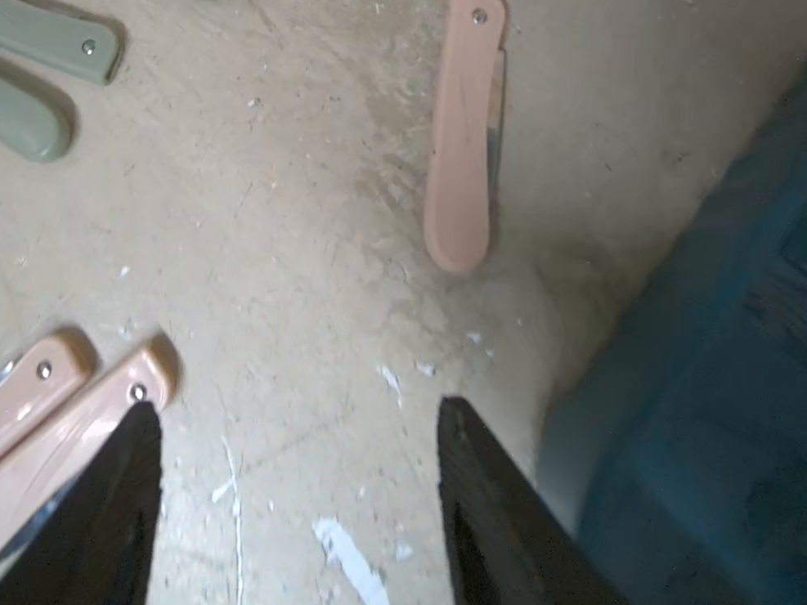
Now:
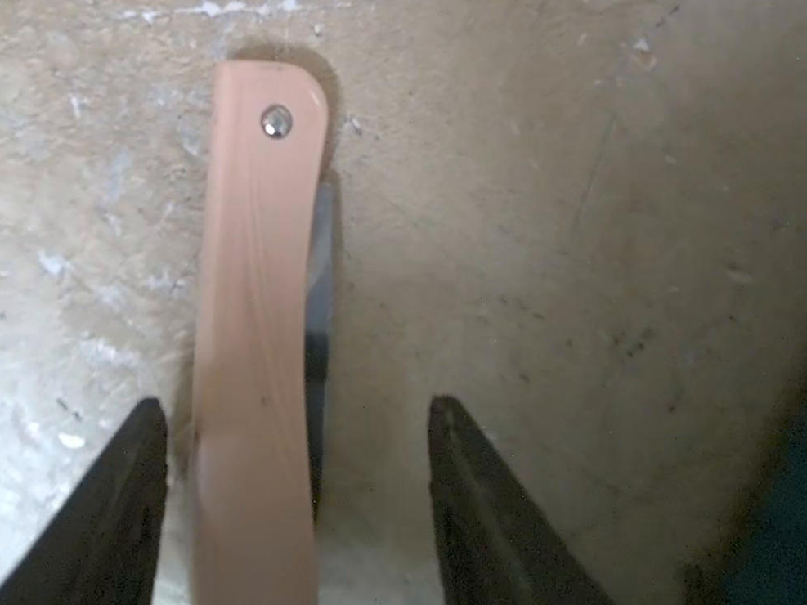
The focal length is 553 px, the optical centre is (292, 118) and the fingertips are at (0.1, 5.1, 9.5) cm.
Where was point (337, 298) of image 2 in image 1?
[504, 111]
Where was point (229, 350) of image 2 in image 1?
[451, 119]
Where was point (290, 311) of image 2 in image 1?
[481, 105]
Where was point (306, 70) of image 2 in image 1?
out of view
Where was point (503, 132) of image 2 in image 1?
[601, 39]
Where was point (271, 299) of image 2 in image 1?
[472, 98]
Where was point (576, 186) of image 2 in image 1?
[644, 71]
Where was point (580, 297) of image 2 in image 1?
[644, 129]
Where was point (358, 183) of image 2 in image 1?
[518, 56]
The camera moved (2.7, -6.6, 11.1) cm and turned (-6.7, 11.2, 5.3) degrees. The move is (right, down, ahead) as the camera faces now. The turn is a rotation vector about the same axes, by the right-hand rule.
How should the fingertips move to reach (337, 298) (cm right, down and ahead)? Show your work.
Same point in image 1: (504, 111)
Lens distortion: small
Corrected for the turn = (504, 111) rotated by (6.7, -11.2, -5.3) degrees = (384, 34)
Disparity in y = 34 - 298 = -264 px
Pixels from centre = 34 - 118 = -84 px
Depth = (focal length * move down - pixels from centre * move ahead) / disparity = (553 * (-6.6) - (-84) * 11.1) / (-264) = (-3649.8 - (-932.4)) / (-264) = -2717.4 / (-264) = 10.3 cm
Right of the camera: about 0.8 cm
Down from the camera: about 3.1 cm
From the fingertips = (right, down, depth) - fingertips = (0.8, 3.1, 10.3) - (0.1, 5.1, 9.5) = (0.7, -2.0, 0.8) cm
Would the fingertips close on that exact spot? no
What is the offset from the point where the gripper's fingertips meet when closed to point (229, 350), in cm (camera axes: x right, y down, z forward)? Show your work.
Same point in image 1: (451, 119)
Lens distortion: small
Corrected for the turn = (451, 119) rotated by (6.7, -11.2, -5.3) degrees = (336, 46)
Disparity in y = 46 - 350 = -304 px
Pixels from centre = 46 - 118 = -72 px
Depth = (focal length * move down - pixels from centre * move ahead) / disparity = (553 * (-6.6) - (-72) * 11.1) / (-304) = (-3649.8 - (-799.2)) / (-304) = -2850.6 / (-304) = 9.4 cm
Right of the camera: about -1.1 cm
Down from the camera: about 3.7 cm
From the fingertips = (right, down, depth) - fingertips = (-1.1, 3.7, 9.4) - (0.1, 5.1, 9.5) = (-1.2, -1.4, -0.1) cm
Would the fingertips close on that exact spot? maybe
